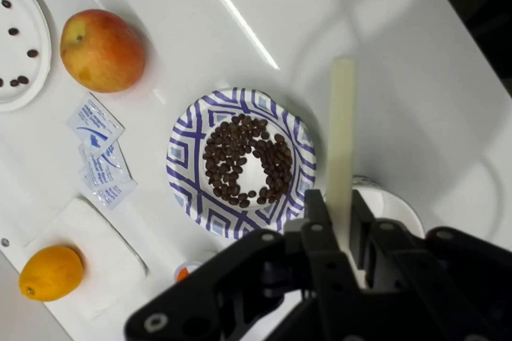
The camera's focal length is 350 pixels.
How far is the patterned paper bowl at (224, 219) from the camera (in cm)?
36.4
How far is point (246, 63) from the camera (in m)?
0.357
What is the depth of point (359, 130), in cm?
35.0
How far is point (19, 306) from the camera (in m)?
0.462
